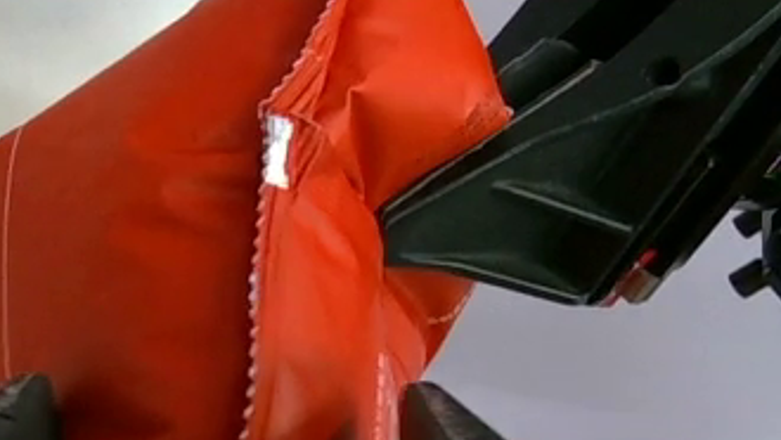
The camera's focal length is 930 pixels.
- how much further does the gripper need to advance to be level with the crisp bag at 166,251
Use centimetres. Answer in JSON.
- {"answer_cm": 1.6}
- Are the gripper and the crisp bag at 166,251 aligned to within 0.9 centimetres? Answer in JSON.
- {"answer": false}
